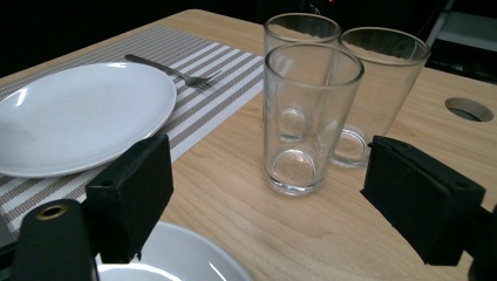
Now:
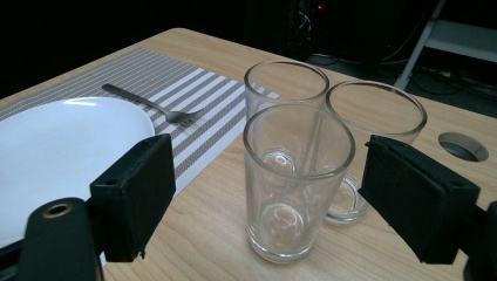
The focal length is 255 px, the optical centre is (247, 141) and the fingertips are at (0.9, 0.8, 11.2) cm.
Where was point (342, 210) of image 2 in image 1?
[351, 155]
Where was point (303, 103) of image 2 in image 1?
[318, 44]
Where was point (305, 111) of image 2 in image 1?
[320, 51]
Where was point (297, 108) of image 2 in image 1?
[312, 46]
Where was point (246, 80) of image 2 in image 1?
[266, 26]
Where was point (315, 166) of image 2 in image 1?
[324, 120]
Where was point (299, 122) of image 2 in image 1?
[314, 64]
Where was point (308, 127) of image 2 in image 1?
[323, 67]
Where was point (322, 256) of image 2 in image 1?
[332, 192]
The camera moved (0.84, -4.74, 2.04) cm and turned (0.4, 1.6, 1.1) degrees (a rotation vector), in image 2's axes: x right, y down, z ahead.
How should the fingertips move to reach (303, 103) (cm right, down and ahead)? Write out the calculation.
Match in image 1: (318, 44)
Lens distortion: small
With the camera's turn undone = (318, 44) rotated by (-0.4, -1.6, -1.1) degrees = (308, 45)
Disparity in y = 45 - 103 = -58 px
Pixels from centre = 45 - 141 = -96 px
Depth = (focal length × move down - pixels from centre × move ahead) / disparity = (255 × (-4.74) - (-96) × 2.04) / (-58) = (-1208.7 - (-195.84)) / (-58) = -1012.86 / (-58) = 17.5 cm
Right of the camera = (x - centre x) × depth / focal length = (303 - 247) × 17.5 / 255 = 3.8 cm
Down from the camera = (y - centre y) × depth / focal length = (103 - 141) × 17.5 / 255 = -2.6 cm
Offset = (right, down, depth) - fingertips = (3.8, -2.6, 17.5) - (0.9, 0.8, 11.2) = (2.9, -3.4, 6.3) cm
If I closed now, would that point be between the fingertips? no
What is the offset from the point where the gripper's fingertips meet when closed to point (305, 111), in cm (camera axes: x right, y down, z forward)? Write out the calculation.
Match in image 1: (320, 51)
Lens distortion: small
With the camera's turn undone = (320, 51) rotated by (-0.4, -1.6, -1.1) degrees = (310, 52)
Disparity in y = 52 - 111 = -59 px
Pixels from centre = 52 - 141 = -89 px
Depth = (focal length × move down - pixels from centre × move ahead) / disparity = (255 × (-4.74) - (-89) × 2.04) / (-59) = (-1208.7 - (-181.56)) / (-59) = -1027.14 / (-59) = 17.4 cm
Right of the camera = (x - centre x) × depth / focal length = (305 - 247) × 17.4 / 255 = 4.0 cm
Down from the camera = (y - centre y) × depth / focal length = (111 - 141) × 17.4 / 255 = -2.0 cm
Offset = (right, down, depth) - fingertips = (4.0, -2.0, 17.4) - (0.9, 0.8, 11.2) = (3.1, -2.8, 6.2) cm
If I closed now, would that point be between the fingertips? no
